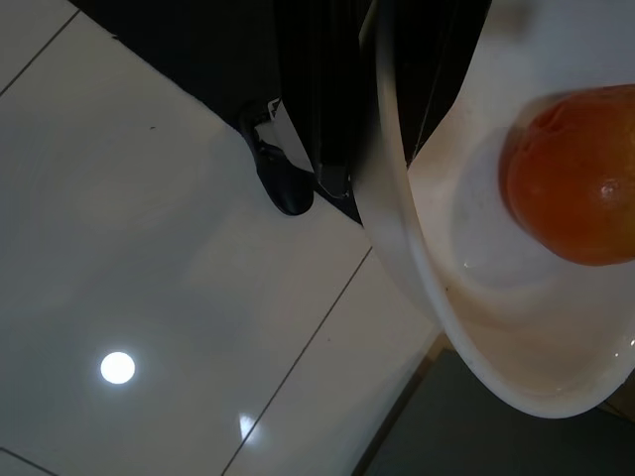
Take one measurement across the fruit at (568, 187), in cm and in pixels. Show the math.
Physical span ≈ 5.1 cm
Endpoints: (568, 97), (568, 259)
Span in the image = 259 - 97 = 162 px
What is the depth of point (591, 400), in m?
0.102
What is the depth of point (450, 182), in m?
0.129
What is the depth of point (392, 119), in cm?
6.6
